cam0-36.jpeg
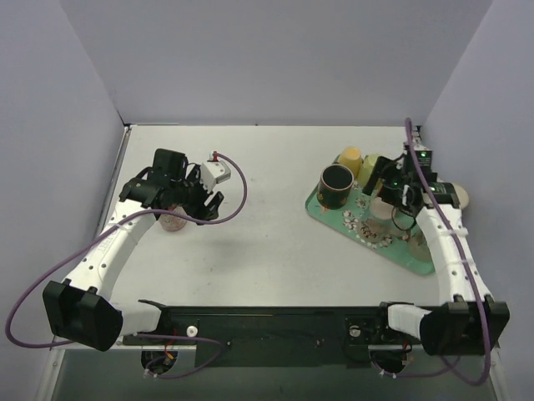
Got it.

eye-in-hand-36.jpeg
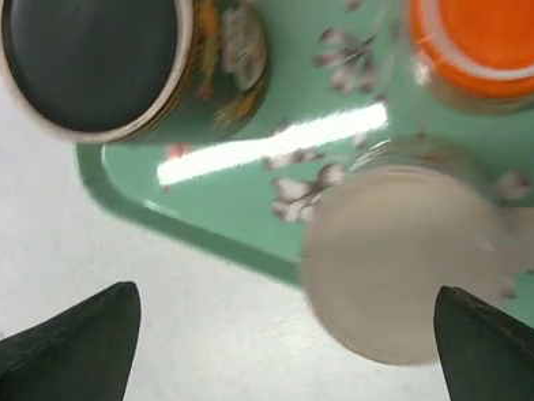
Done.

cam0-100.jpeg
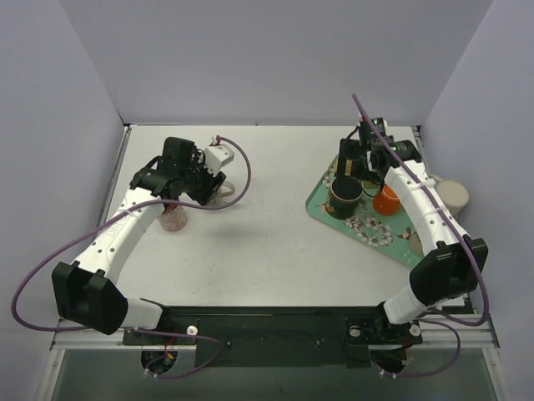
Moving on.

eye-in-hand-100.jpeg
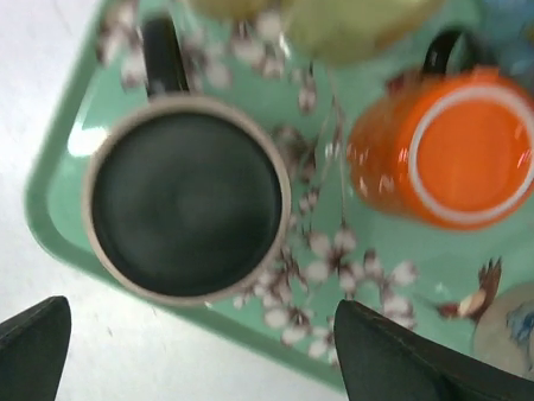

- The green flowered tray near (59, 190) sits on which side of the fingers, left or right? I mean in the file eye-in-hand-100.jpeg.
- Left.
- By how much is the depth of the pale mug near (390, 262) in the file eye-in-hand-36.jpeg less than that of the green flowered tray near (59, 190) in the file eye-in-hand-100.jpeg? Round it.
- 6 inches.
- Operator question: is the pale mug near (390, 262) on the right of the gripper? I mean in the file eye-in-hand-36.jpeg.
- Yep.
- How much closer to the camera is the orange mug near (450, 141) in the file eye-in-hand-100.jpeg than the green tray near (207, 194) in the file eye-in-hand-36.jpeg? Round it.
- 4 inches.
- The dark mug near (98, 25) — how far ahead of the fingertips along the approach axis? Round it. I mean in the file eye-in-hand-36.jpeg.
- 6 inches.
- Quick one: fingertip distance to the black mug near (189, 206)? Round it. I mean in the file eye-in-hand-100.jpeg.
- 3 inches.
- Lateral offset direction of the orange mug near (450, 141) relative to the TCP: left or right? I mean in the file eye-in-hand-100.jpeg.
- Right.
